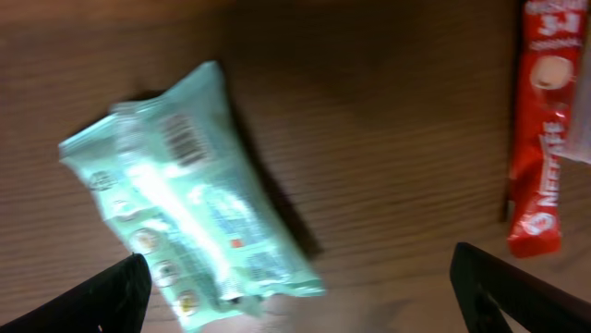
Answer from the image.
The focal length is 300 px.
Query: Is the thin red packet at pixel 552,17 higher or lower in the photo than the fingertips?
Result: The thin red packet at pixel 552,17 is higher in the photo.
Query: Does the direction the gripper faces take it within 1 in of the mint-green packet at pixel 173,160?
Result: nope
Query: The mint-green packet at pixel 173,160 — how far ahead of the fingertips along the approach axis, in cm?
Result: Estimated 5.0 cm.
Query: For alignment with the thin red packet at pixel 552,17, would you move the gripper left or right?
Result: Right!
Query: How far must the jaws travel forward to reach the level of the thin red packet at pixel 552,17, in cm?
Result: Estimated 9.1 cm.
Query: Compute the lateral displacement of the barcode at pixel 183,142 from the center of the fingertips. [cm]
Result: Around 4.9 cm left.
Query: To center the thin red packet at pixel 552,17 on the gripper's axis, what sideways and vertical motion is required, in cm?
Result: You'd move 12.6 cm right and 7.7 cm up.
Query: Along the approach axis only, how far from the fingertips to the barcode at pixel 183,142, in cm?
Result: Close to 5.4 cm.
